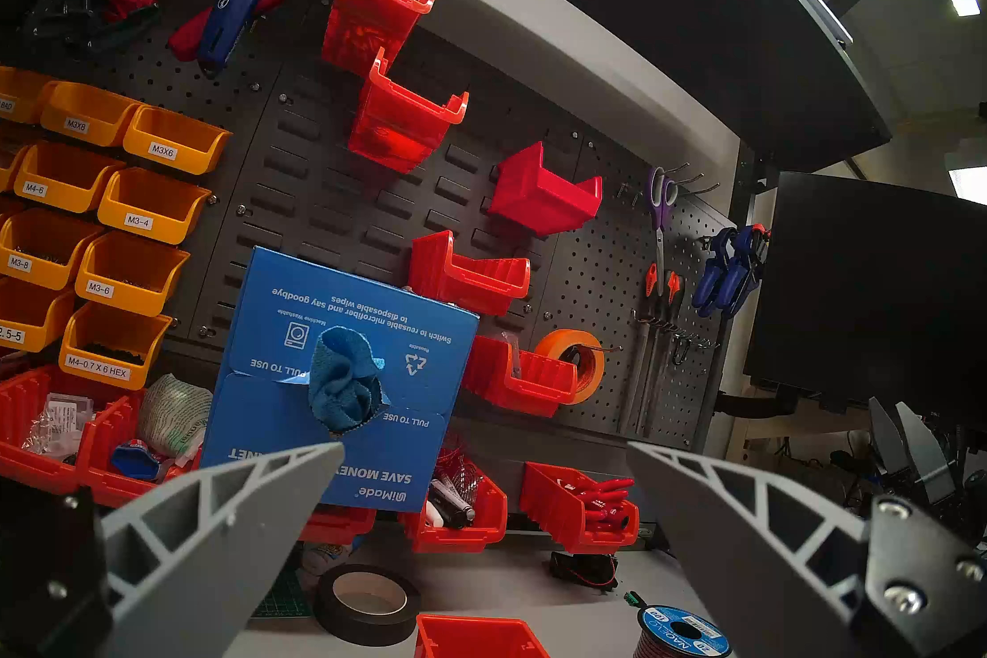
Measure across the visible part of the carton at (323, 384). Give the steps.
Actual span ≈ 18.2 cm
Edge pixels: (223, 355), (449, 422)
Apparent span = √((449 − 223)² + (422 − 355)²) = 236 px
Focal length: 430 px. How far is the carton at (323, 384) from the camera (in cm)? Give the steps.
Distance = focal length × actual span / apparent span = 430 × 18.2 / 236 = 33.2 cm
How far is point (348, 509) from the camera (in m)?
0.40
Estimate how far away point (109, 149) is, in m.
0.42
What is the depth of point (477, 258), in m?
0.64
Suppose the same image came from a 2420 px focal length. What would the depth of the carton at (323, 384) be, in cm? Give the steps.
Distance = focal length × actual span / apparent span = 2420 × 18.2 / 236 = 186.6 cm
